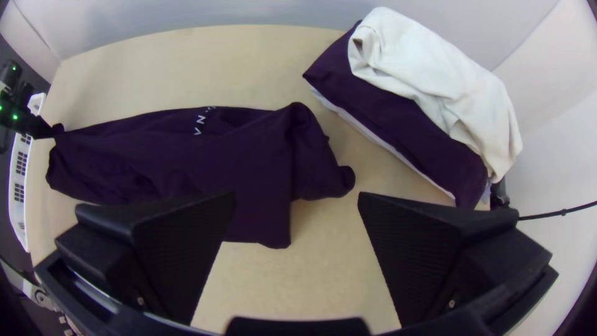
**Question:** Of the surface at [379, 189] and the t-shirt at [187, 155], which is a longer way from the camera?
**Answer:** surface at [379, 189]

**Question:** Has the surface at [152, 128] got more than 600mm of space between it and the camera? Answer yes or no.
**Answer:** no

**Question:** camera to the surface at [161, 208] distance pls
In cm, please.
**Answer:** 5.7

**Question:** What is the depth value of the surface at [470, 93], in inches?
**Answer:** 7.5

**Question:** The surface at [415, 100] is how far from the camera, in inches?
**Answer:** 8.2

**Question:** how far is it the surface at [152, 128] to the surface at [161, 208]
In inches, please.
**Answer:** 9.8

